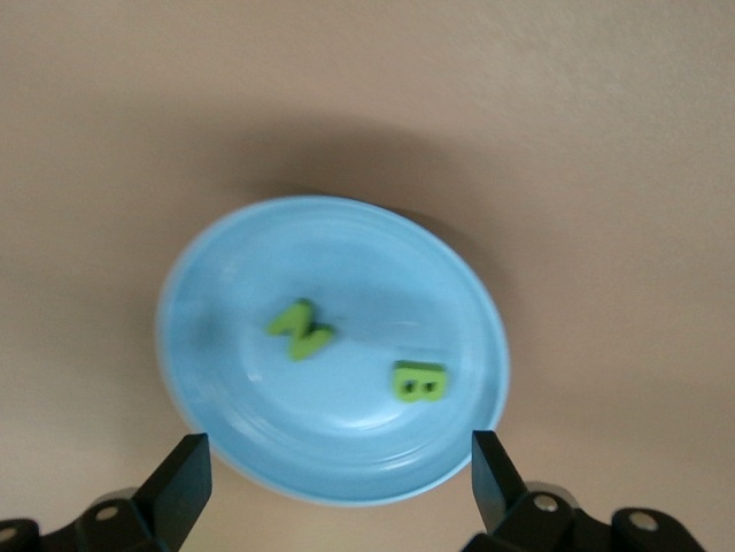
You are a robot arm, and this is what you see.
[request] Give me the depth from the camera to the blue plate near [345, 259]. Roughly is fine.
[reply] Approximately 24 centimeters.
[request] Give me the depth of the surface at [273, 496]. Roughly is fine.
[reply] Approximately 32 centimeters.
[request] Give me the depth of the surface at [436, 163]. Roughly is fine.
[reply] Approximately 22 centimeters.
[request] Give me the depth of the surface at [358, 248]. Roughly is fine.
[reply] Approximately 24 centimeters.
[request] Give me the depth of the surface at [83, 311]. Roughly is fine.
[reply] Approximately 29 centimeters.
